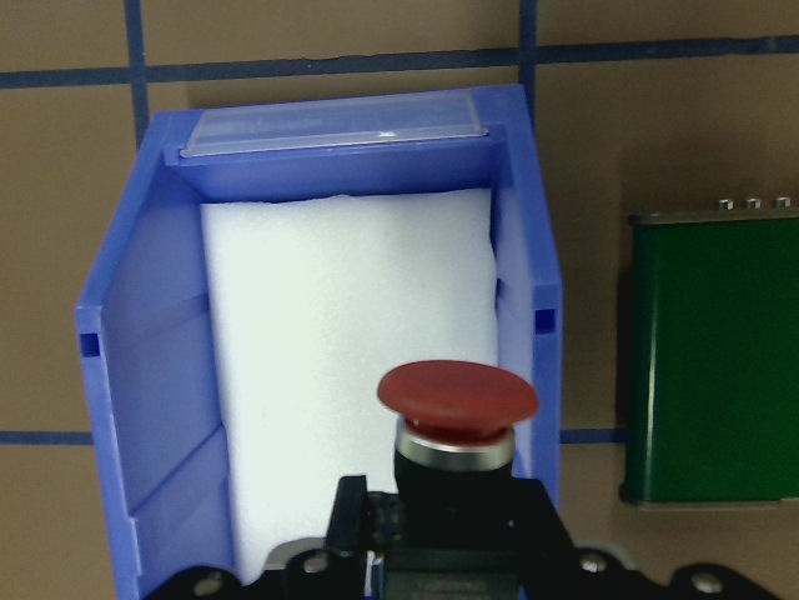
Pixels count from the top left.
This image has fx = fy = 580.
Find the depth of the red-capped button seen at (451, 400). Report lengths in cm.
around 13.9 cm
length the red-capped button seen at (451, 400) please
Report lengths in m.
around 0.040 m
